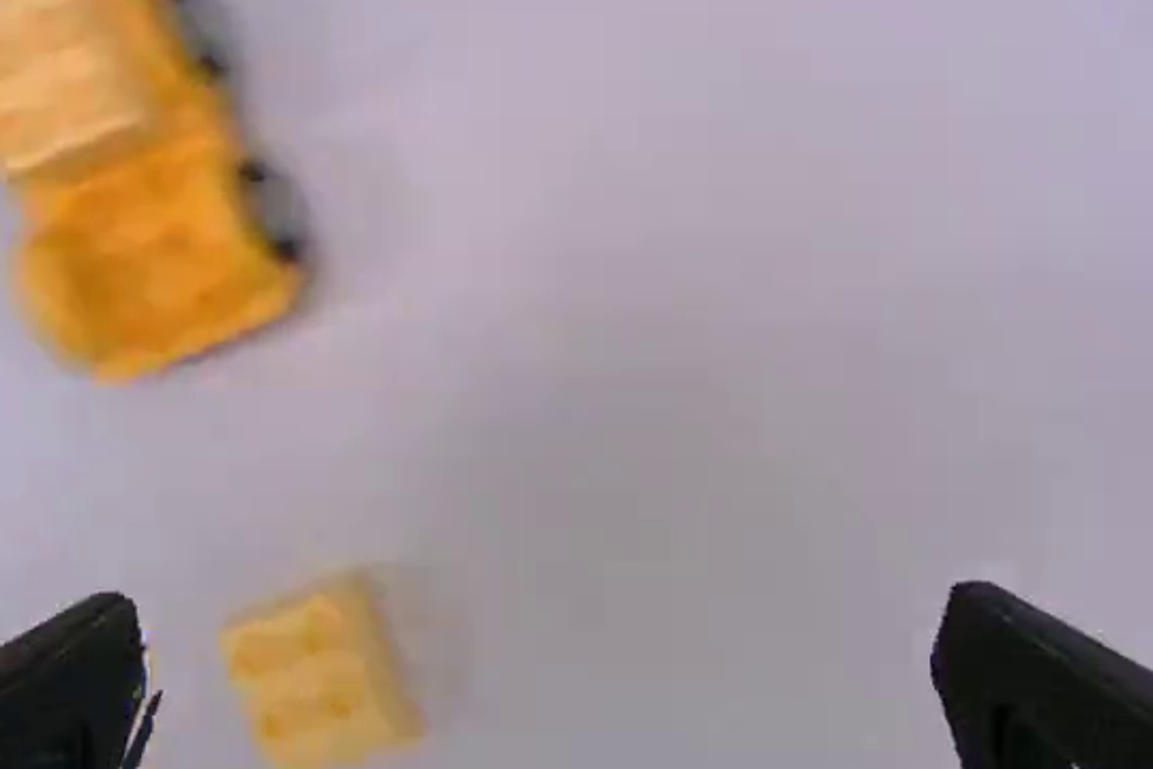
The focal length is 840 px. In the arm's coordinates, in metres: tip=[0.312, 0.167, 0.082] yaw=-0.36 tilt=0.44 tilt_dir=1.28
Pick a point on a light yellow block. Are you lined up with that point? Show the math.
Light yellow block: at (309, 662)
Where the gripper would land: (561, 462)
Offset right in the picture: about -0.059 m
Offset up in the picture: about -0.046 m
Picture right, in the arm's axes = (cos(yaw), sin(yaw)) = (cos(-0.36), sin(-0.36)) = (0.936, -0.352)
Picture up, in the arm's axes = (-sin(yaw), cos(yaw)) = (0.352, 0.936)
Move = offset right * picture right + offset up * picture up = -0.059 * (0.936, -0.352) + (-0.046) * (0.352, 0.936) = (-0.071, -0.022) m
Goal = tip + move = (0.312, 0.167) + (-0.071, -0.022) = (0.241, 0.145) m
Distance to move = sqrt((-0.071)^2 + (-0.022)^2) = 0.074 m
Lined up (within 0.02 m)? 0.074 >= 0.02, so no
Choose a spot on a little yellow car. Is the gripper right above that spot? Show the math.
Little yellow car: at (76, 69)
Where the gripper would land: (561, 462)
Offset right in the picture: about -0.101 m
Offset up in the picture: about 0.089 m
Picture right, in the arm's axes = (cos(yaw), sin(yaw)) = (cos(-0.36), sin(-0.36)) = (0.936, -0.352)
Picture up, in the arm's axes = (-sin(yaw), cos(yaw)) = (0.352, 0.936)
Move = offset right * picture right + offset up * picture up = -0.101 * (0.936, -0.352) + 0.089 * (0.352, 0.936) = (-0.063, 0.119) m
Goal = tip + move = (0.312, 0.167) + (-0.063, 0.119) = (0.249, 0.286) m
Distance to move = sqrt((-0.063)^2 + 0.119^2) = 0.135 m
Lined up (within 0.02 m)? 0.135 >= 0.02, so no
